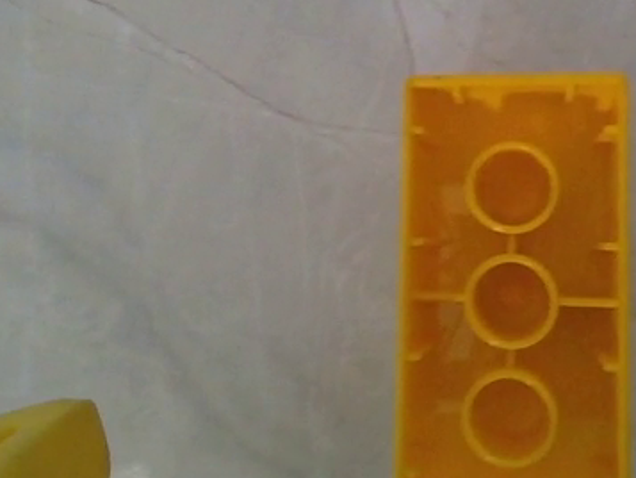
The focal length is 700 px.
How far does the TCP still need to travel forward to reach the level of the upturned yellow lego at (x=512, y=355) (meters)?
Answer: Roughly 0.01 m ahead of the tips.
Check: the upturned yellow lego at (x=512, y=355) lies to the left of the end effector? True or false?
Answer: false
